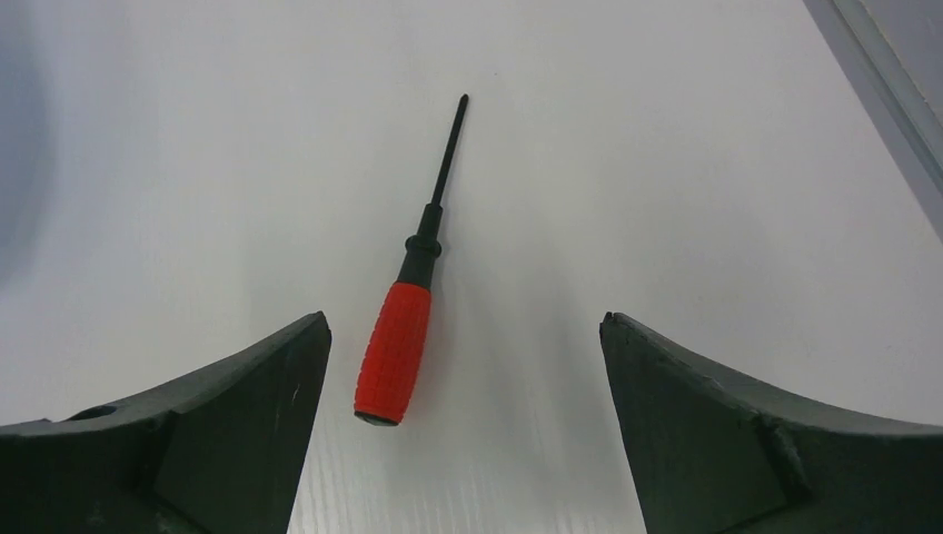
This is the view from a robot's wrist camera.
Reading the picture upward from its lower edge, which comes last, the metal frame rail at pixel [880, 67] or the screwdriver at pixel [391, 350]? The metal frame rail
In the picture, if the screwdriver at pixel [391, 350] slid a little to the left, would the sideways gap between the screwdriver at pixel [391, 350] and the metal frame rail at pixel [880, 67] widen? Yes
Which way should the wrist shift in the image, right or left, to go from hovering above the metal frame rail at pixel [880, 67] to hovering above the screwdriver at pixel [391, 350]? Left
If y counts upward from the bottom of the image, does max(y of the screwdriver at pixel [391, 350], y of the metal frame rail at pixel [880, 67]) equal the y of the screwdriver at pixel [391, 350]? No
